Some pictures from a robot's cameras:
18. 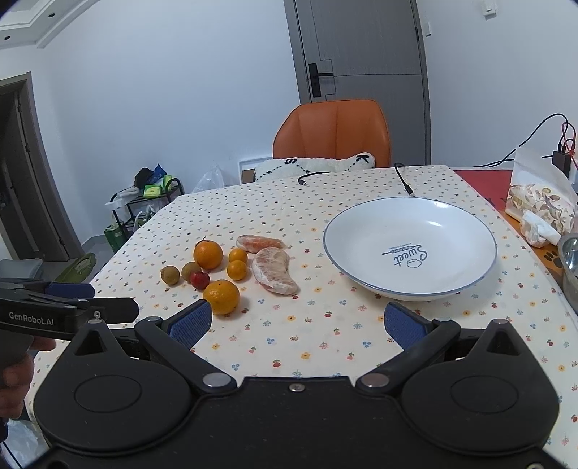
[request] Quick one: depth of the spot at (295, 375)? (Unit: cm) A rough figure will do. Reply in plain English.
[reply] The estimated depth of the spot at (295, 375) from the camera is 20 centimetres.
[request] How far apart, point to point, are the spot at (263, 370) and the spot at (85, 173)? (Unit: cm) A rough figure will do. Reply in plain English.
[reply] The straight-line distance between the spot at (263, 370) and the spot at (85, 173) is 267 centimetres.
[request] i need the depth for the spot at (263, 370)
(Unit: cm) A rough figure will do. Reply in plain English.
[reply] From the lens, the spot at (263, 370) is about 21 centimetres away.
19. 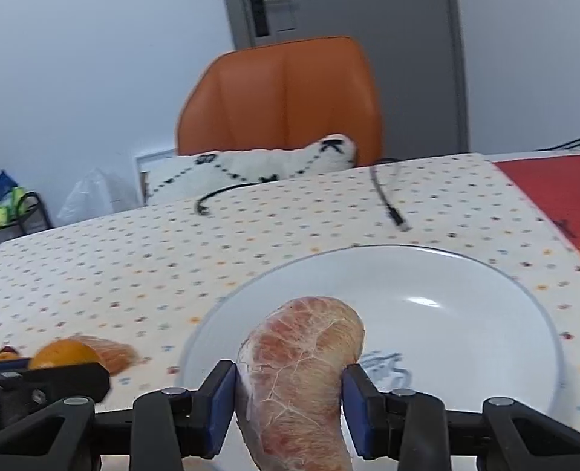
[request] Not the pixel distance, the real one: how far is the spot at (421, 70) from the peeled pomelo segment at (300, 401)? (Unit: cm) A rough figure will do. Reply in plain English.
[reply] Going straight from the spot at (421, 70) to the peeled pomelo segment at (300, 401) covers 176 centimetres.
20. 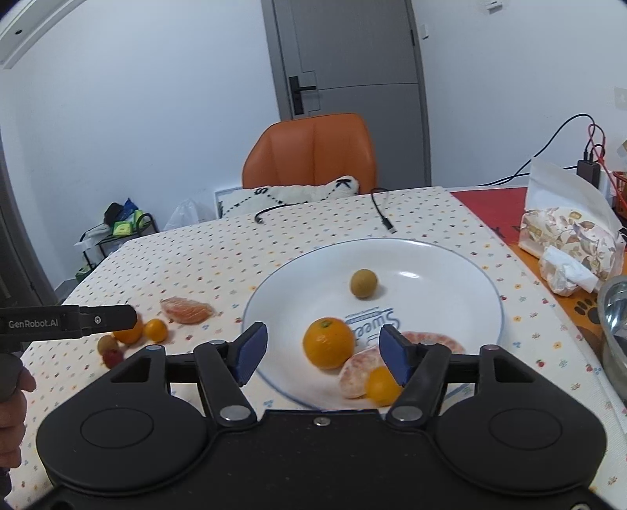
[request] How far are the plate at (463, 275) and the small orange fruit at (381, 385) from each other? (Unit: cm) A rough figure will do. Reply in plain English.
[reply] The real-world distance between the plate at (463, 275) and the small orange fruit at (381, 385) is approximately 14 centimetres.
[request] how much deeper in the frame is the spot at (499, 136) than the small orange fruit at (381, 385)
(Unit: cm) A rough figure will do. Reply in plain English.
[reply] The spot at (499, 136) is farther from the camera than the small orange fruit at (381, 385) by 76 centimetres.
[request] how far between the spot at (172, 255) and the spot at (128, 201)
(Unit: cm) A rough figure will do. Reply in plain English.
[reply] The distance separating the spot at (172, 255) and the spot at (128, 201) is roughly 163 centimetres.
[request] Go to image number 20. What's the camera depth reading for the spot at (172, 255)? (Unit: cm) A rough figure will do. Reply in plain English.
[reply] The z-distance from the camera to the spot at (172, 255) is 46 centimetres.
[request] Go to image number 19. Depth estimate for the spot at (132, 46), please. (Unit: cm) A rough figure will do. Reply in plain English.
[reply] The z-distance from the camera to the spot at (132, 46) is 158 centimetres.
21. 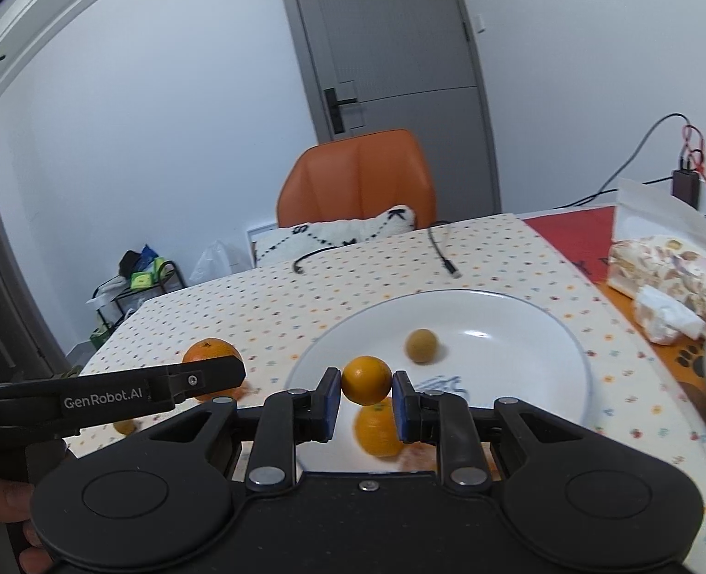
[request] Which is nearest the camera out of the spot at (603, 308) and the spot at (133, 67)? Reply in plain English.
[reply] In the depth comparison of the spot at (603, 308) and the spot at (133, 67), the closer one is the spot at (603, 308).
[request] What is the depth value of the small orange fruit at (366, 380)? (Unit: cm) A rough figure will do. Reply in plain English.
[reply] The camera sees the small orange fruit at (366, 380) at a depth of 13 centimetres.
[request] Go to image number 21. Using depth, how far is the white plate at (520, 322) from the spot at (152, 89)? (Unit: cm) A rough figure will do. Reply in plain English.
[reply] The estimated distance from the spot at (152, 89) to the white plate at (520, 322) is 202 centimetres.
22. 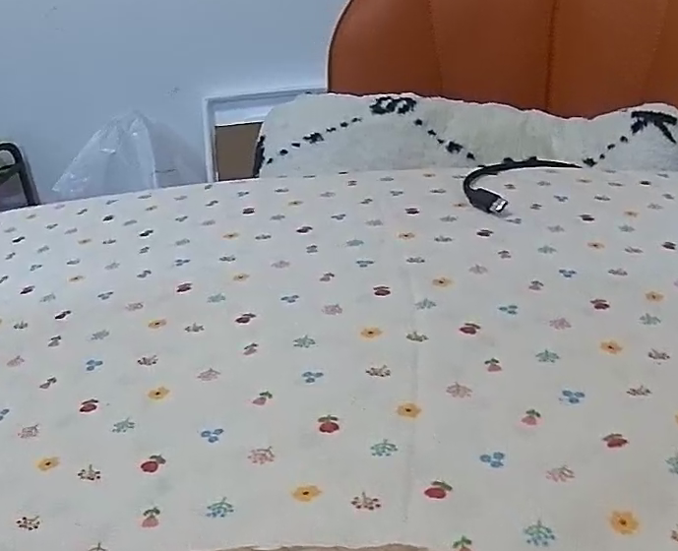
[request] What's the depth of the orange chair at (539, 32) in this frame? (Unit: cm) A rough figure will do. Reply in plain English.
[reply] The distance from the camera to the orange chair at (539, 32) is 79 centimetres.
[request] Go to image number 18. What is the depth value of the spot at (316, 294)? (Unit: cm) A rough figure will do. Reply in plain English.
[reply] In camera coordinates, the spot at (316, 294) has a depth of 29 centimetres.
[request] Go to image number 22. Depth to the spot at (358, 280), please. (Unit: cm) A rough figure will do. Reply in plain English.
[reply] The depth of the spot at (358, 280) is 31 centimetres.
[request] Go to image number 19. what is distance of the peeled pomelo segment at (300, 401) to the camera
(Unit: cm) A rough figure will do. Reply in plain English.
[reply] The camera is separated from the peeled pomelo segment at (300, 401) by 12 centimetres.
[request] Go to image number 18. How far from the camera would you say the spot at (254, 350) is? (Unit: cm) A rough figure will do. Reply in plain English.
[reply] The estimated depth of the spot at (254, 350) from the camera is 23 centimetres.
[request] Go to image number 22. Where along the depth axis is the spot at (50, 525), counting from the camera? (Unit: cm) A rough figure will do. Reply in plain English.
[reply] Along the camera's viewing axis, the spot at (50, 525) is 20 centimetres out.
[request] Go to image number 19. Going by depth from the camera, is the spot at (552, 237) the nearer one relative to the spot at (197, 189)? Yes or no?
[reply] yes
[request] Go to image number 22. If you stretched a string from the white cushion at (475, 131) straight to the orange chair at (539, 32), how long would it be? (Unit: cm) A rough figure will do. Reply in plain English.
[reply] A string stretched from the white cushion at (475, 131) to the orange chair at (539, 32) would measure 17 centimetres.
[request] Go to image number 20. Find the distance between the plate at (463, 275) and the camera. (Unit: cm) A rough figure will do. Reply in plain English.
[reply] The plate at (463, 275) lies at roughly 24 centimetres from the camera.
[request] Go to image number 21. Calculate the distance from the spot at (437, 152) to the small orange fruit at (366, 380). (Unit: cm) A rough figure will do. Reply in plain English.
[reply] The spot at (437, 152) and the small orange fruit at (366, 380) sit about 170 centimetres from each other.
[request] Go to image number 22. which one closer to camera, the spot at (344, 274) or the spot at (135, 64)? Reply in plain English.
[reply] Between the spot at (344, 274) and the spot at (135, 64), the lens is nearest to the spot at (344, 274).
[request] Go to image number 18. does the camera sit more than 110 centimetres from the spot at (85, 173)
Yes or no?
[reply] yes
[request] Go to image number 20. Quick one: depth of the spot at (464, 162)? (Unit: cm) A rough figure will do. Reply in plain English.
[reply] The spot at (464, 162) sits 126 centimetres from the camera.
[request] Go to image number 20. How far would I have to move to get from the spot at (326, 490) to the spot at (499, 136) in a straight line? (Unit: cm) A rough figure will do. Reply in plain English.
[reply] The distance separating the spot at (326, 490) and the spot at (499, 136) is roughly 123 centimetres.
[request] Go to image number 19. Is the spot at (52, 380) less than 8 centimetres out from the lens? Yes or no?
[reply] no
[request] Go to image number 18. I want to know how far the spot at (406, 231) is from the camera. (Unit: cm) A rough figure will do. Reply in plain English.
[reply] Looking through the camera, the spot at (406, 231) is about 35 centimetres away.
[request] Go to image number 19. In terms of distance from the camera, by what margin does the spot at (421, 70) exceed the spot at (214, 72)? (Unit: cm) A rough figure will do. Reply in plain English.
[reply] Taking the spot at (214, 72) as the reference, the spot at (421, 70) is farther away by 66 centimetres.
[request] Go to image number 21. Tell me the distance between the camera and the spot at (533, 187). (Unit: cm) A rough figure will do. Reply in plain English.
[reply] The distance from the camera to the spot at (533, 187) is 129 centimetres.
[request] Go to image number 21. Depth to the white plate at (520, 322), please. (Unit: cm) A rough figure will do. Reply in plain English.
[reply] The camera sees the white plate at (520, 322) at a depth of 24 centimetres.
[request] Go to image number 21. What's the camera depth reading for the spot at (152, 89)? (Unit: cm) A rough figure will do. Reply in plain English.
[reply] The distance between the camera and the spot at (152, 89) comes out to 141 centimetres.
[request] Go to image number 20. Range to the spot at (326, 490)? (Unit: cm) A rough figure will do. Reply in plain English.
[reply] The distance between the camera and the spot at (326, 490) comes out to 4 centimetres.
